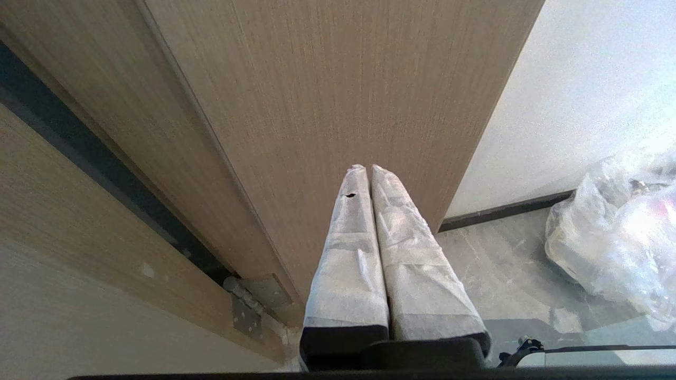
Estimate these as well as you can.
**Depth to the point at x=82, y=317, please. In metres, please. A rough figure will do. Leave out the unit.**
0.24

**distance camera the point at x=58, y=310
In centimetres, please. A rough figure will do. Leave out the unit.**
22

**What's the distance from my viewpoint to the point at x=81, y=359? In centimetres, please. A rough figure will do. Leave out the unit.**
30

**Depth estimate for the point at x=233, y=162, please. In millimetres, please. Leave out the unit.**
224

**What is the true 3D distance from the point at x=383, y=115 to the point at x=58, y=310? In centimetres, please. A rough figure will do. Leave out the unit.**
24

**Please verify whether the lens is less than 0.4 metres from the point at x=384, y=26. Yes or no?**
Yes.

